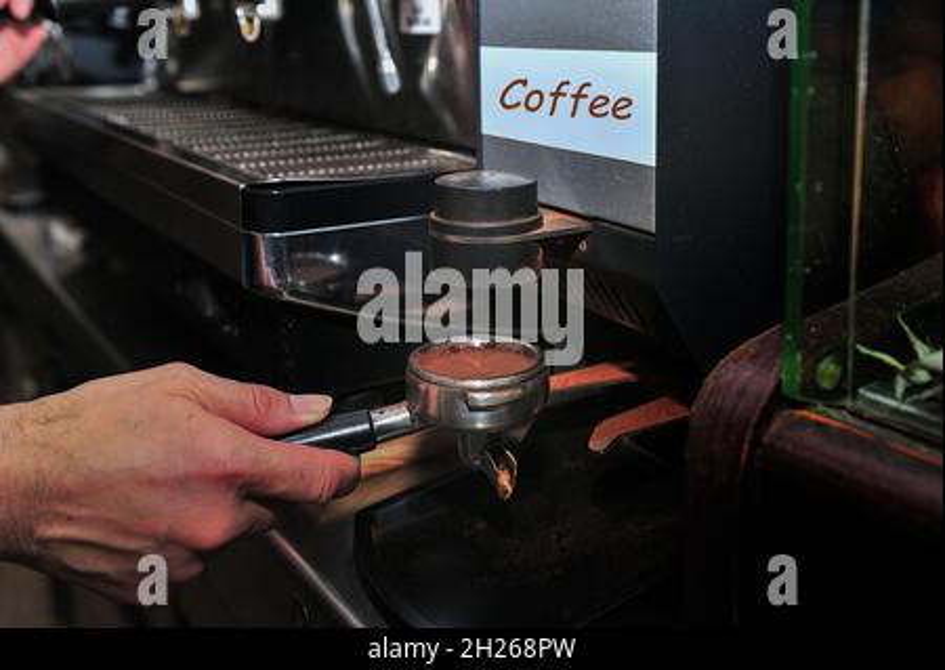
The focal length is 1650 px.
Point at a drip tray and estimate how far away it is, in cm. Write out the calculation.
Location: (225, 166)
Endpoints: (19, 133), (431, 196)
Span in pixels = √((431 - 19)² + (196 - 133)²) = 417 px
Physical span ≈ 29.0 cm
Distance from the camera = focal length × physical span / span in pixels = 1650 × 29.0 / 417 = 114.7 cm
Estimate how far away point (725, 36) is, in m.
0.858
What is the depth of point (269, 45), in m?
1.396
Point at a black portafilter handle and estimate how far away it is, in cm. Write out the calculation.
Location: (358, 431)
Endpoints: (282, 440), (414, 421)
Span in pixels = √((414 - 282)² + (440 - 421)²) = 133 px
Physical span ≈ 7.2 cm
Distance from the camera = focal length × physical span / span in pixels = 1650 × 7.2 / 133 = 89.3 cm
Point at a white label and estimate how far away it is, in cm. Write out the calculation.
Location: (574, 99)
Endpoints: (484, 85), (656, 114)
Span in pixels = √((656 - 484)² + (114 - 85)²) = 174 px
Physical span ≈ 9.5 cm
Distance from the camera = focal length × physical span / span in pixels = 1650 × 9.5 / 174 = 90.1 cm
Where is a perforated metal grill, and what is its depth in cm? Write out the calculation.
Location: (271, 141)
Endpoints: (82, 108), (469, 166)
Span in pixels = √((469 - 82)² + (166 - 108)²) = 391 px
Physical span ≈ 28.7 cm
Distance from the camera = focal length × physical span / span in pixels = 1650 × 28.7 / 391 = 121.1 cm
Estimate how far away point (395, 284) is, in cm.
102.0
